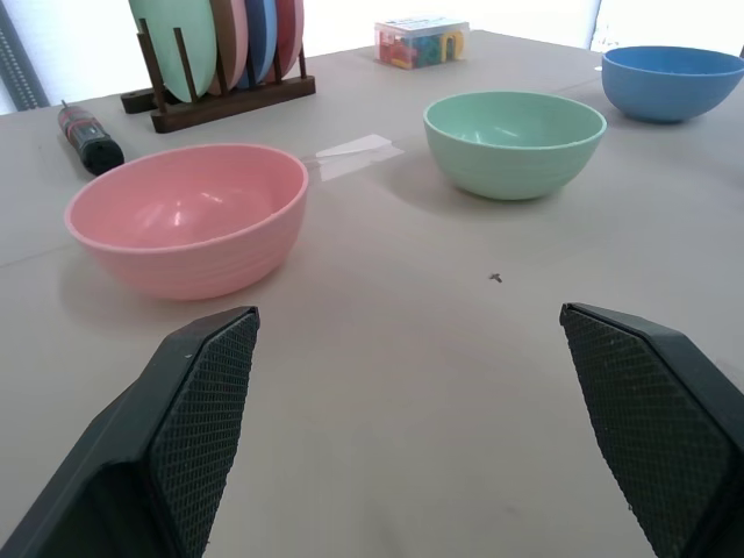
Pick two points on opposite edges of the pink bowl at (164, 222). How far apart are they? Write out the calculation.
Real span ≈ 12.6 cm
Edges: (65, 222), (301, 222)
Span in the image = 301 − 65 = 236 px
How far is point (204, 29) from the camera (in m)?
0.510
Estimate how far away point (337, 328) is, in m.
0.253
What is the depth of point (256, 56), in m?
0.555
